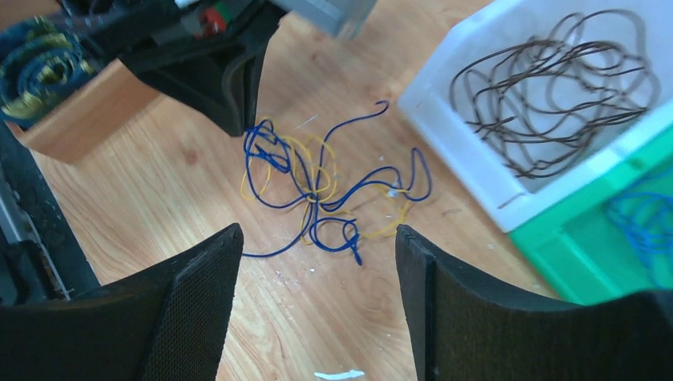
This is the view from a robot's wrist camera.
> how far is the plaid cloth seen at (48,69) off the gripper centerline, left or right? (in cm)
left 23.6 centimeters
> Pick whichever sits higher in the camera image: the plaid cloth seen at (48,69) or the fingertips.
the plaid cloth seen at (48,69)
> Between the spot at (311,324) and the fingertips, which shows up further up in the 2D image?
the fingertips
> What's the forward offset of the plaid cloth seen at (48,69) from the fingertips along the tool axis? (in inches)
approximately 7.1 inches
